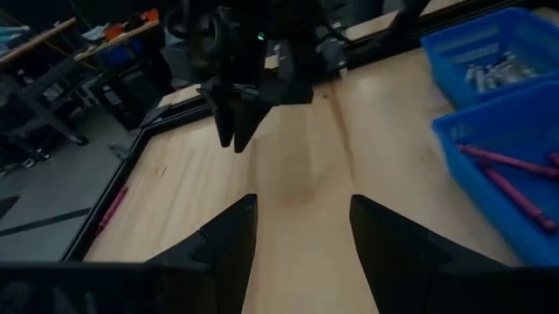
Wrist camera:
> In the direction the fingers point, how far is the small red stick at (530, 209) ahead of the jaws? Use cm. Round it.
10 centimeters
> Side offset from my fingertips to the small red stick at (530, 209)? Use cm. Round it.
right: 19 centimeters
